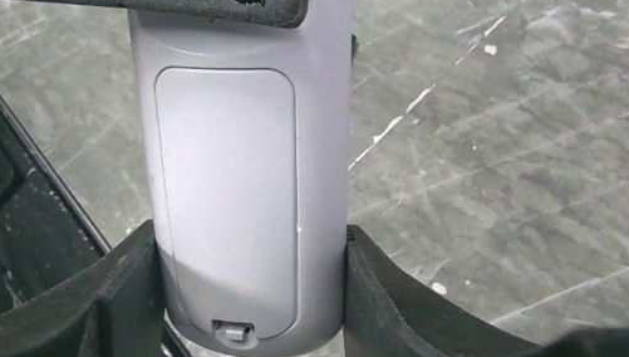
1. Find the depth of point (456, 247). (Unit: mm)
308 millimetres from the camera.
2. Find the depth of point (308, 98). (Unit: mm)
104 millimetres from the camera.
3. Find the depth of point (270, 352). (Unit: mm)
126 millimetres from the camera.
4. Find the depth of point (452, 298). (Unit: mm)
304 millimetres from the camera.
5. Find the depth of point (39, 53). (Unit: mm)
395 millimetres from the camera.
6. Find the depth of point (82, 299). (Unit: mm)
87 millimetres from the camera.
